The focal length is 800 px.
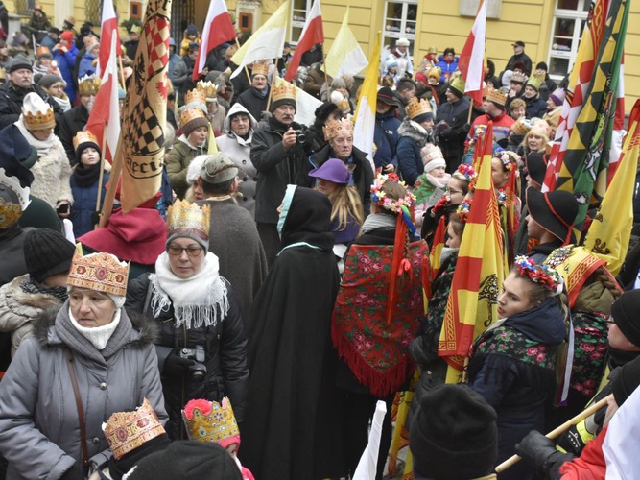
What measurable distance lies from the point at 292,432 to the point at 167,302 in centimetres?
120

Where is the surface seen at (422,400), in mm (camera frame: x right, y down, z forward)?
(331, 518, 2567)

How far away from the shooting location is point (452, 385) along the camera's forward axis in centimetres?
262

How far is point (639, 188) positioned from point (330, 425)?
15.0ft

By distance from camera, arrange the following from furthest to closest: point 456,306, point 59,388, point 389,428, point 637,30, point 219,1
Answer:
point 637,30, point 219,1, point 389,428, point 456,306, point 59,388

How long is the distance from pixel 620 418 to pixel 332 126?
4.46 metres

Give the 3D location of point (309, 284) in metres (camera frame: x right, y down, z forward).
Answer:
(-0.06, 0.25, 4.48)

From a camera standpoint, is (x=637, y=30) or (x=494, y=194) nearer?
(x=494, y=194)

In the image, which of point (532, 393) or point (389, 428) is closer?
point (532, 393)

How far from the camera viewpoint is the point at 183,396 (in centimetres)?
387

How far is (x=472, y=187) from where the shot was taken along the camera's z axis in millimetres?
4933

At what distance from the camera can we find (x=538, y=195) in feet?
16.1

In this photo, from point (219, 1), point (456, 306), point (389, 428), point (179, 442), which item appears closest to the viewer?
point (179, 442)

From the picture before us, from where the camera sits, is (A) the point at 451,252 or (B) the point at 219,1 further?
(B) the point at 219,1

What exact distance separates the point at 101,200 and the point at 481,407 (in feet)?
15.3

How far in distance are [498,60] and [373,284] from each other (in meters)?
18.1

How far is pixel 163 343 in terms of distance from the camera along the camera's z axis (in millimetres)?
3875

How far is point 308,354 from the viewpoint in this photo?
14.8 feet

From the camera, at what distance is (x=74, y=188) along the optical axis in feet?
21.4

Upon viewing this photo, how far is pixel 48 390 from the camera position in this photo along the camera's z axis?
3182mm

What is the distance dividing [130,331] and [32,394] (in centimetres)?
46

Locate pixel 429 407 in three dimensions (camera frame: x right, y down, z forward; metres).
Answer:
(0.35, 0.53, 2.53)

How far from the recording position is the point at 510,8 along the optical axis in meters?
20.8
